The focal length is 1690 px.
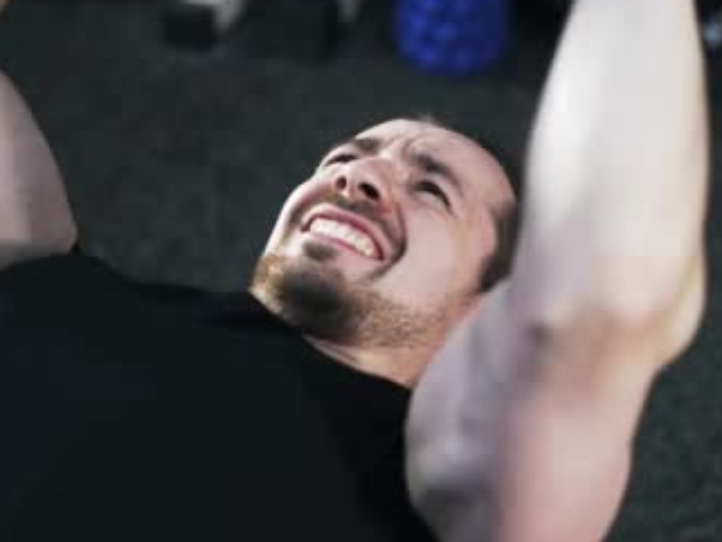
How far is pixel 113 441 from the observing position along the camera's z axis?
3.86ft

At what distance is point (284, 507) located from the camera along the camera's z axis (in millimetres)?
1162

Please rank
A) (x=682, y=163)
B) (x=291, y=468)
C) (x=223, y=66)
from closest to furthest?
(x=682, y=163) < (x=291, y=468) < (x=223, y=66)

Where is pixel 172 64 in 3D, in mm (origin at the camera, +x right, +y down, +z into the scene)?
(-299, -328, 2709)

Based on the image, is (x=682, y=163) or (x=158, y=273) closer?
(x=682, y=163)

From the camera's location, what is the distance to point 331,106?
258 cm

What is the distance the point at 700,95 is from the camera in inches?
39.8

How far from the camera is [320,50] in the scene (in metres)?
2.70

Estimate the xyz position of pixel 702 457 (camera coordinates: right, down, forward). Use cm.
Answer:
(40, 22, 197)

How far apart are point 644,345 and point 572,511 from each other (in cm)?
13

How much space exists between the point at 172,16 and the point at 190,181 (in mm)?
391

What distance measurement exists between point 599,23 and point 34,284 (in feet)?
1.69

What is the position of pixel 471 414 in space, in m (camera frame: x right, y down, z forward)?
(0.07, 0.09, 1.06)

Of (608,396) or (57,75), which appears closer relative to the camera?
(608,396)

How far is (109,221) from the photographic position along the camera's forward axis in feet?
7.80

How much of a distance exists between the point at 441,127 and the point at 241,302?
27 centimetres

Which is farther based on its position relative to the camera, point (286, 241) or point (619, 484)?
point (286, 241)

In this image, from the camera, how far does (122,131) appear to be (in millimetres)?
2558

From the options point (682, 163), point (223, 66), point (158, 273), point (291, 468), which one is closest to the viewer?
point (682, 163)

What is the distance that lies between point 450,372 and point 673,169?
0.21 meters

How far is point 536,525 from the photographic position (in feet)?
3.42

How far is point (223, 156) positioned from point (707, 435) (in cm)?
87

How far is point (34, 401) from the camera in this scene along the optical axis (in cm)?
120
